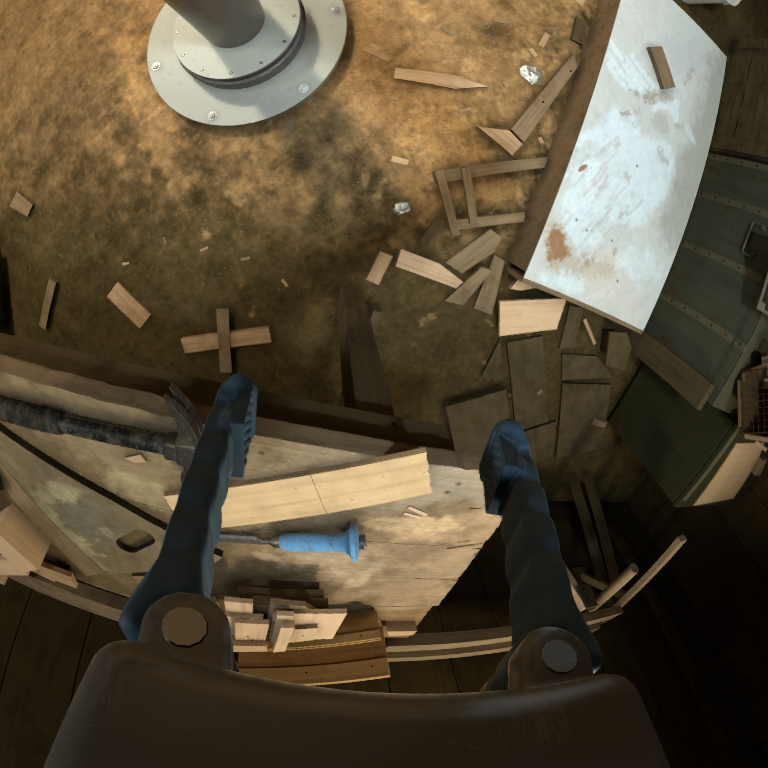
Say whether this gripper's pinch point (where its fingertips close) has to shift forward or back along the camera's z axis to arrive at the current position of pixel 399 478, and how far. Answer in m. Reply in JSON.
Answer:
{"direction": "forward", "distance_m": 0.264}

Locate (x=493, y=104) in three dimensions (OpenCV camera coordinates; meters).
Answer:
(0.310, -0.792, 0.852)

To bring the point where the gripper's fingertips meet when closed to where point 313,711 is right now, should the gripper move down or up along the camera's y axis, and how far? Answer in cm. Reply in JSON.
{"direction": "down", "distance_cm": 2.6}

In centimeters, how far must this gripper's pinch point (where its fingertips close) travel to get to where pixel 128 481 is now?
41.2

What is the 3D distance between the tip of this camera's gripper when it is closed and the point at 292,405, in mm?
342

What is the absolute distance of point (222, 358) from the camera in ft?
3.750

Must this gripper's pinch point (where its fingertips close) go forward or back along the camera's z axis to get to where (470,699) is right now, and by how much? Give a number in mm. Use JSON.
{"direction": "back", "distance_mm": 130}

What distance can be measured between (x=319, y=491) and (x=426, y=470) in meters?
0.129

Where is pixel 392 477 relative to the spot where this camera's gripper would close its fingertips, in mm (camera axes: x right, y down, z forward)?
(15, 89, 262)

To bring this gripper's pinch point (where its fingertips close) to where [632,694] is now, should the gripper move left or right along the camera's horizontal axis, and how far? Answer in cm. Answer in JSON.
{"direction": "right", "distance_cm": 5.0}

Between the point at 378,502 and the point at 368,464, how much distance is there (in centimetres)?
6.9

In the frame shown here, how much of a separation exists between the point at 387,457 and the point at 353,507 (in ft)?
0.292

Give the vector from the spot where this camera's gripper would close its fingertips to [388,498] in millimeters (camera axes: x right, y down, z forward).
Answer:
(10, 121, 282)

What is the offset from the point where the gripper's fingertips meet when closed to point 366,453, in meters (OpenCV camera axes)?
(-0.015, 0.058, 0.250)

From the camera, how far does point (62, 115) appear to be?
0.647 metres

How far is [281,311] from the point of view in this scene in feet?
3.678

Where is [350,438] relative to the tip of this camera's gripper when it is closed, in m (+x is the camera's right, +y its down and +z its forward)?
(-0.034, 0.043, 0.264)

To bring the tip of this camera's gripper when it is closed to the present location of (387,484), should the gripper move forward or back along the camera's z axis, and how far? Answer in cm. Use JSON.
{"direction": "forward", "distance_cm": 26.7}

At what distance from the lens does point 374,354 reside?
764mm

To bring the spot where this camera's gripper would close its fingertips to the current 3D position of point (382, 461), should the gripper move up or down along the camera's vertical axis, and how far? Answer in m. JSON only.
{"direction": "down", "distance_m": 0.066}
